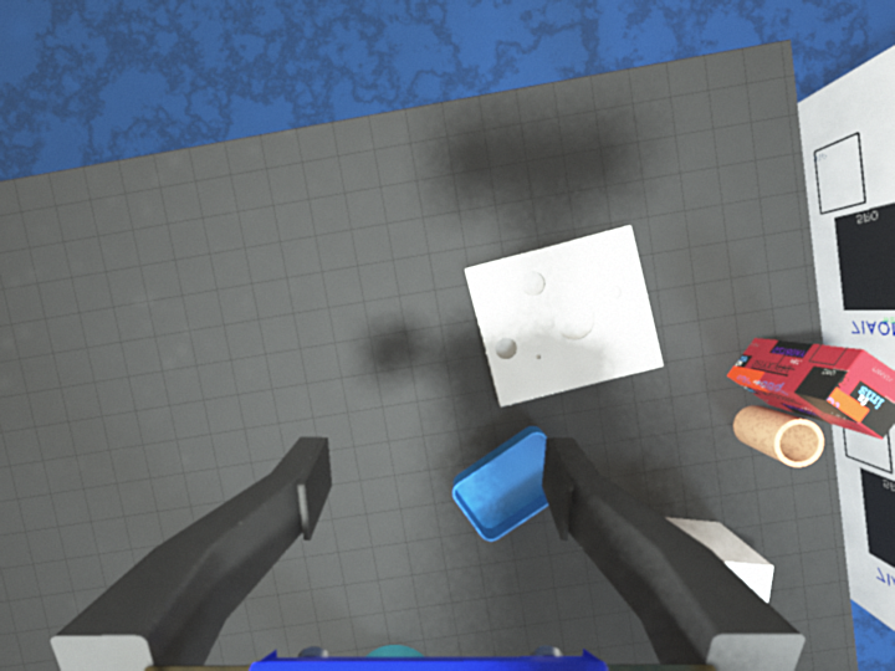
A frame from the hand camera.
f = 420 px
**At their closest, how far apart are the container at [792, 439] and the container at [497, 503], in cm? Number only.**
17

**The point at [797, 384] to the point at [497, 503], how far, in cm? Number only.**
28

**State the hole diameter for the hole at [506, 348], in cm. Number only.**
2

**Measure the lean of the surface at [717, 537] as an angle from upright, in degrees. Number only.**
0

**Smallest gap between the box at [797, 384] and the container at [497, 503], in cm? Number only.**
18

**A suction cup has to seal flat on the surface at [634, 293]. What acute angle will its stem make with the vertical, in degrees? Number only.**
0

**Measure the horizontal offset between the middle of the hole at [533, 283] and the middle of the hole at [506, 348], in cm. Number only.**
7

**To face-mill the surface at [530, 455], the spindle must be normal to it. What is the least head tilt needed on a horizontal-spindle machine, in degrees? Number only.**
90

